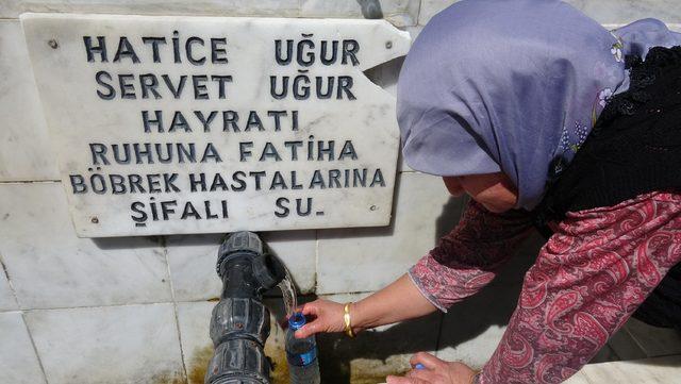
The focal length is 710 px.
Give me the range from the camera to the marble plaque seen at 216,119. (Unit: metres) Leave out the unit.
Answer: 1.109
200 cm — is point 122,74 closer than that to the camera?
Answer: Yes.
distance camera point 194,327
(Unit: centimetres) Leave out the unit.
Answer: 140.3
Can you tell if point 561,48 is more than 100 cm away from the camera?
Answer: No.
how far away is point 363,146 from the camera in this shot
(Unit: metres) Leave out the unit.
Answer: 1.178
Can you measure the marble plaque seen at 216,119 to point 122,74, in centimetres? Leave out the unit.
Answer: 15.4
